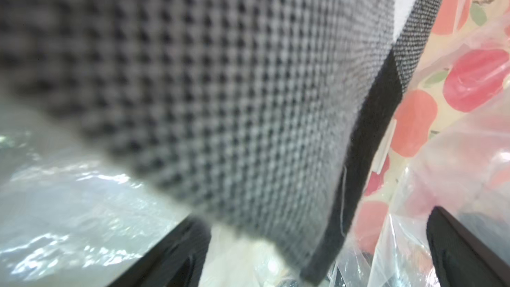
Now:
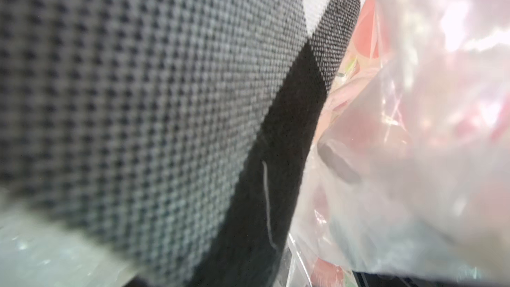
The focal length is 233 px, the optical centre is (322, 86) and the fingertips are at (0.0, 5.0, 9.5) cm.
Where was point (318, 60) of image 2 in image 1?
[399, 64]
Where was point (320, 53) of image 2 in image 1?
[401, 57]
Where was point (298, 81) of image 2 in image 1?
[380, 88]
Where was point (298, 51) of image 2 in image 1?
[383, 60]
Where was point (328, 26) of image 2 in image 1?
[412, 27]
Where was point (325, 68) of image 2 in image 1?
[404, 71]
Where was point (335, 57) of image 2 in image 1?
[414, 57]
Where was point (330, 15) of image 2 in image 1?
[414, 14]
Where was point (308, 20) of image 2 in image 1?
[396, 26]
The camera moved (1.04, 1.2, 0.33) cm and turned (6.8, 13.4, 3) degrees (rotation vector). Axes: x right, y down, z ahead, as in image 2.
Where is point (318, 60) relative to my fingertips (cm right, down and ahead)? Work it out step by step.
Same point in image 1: (399, 64)
Lens distortion: small
Without the rotation = (399, 64) rotated by (-6.8, -13.4, -3) degrees = (341, 90)
Parallax in y = 90 - 60 = 30 px
Pixels from centre = 90 - 86 = 4 px
Depth = (focal length * move down - pixels from centre * move ahead) / parallax = (233 * 1.2 - 4 * 0.33) / 30 = (279.6 - 1.32) / 30 = 278.28 / 30 = 9.3 cm
Right of the camera = (x - centre x) * depth / focal length = (318 - 322) * 9.3 / 233 = -0.2 cm
Down from the camera = (y - centre y) * depth / focal length = (60 - 86) * 9.3 / 233 = -1.0 cm
Offset = (right, down, depth) - fingertips = (-0.2, -1.0, 9.3) - (0.0, 5.0, 9.5) = (-0.2, -6.0, -0.2) cm
Is that point where the fingertips would close? no
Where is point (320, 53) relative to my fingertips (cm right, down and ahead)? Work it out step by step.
Same point in image 1: (401, 57)
Lens distortion: small
Without the rotation = (401, 57) rotated by (-6.8, -13.4, -3) degrees = (343, 83)
Parallax in y = 83 - 53 = 30 px
Pixels from centre = 83 - 86 = -3 px
Depth = (focal length * move down - pixels from centre * move ahead) / parallax = (233 * 1.2 - (-3) * 0.33) / 30 = (279.6 - (-0.99)) / 30 = 280.59 / 30 = 9.4 cm
Right of the camera = (x - centre x) * depth / focal length = (320 - 322) * 9.4 / 233 = -0.1 cm
Down from the camera = (y - centre y) * depth / focal length = (53 - 86) * 9.4 / 233 = -1.3 cm
Offset = (right, down, depth) - fingertips = (-0.1, -1.3, 9.4) - (0.0, 5.0, 9.5) = (-0.1, -6.3, -0.1) cm
Is that point where the fingertips would close? no
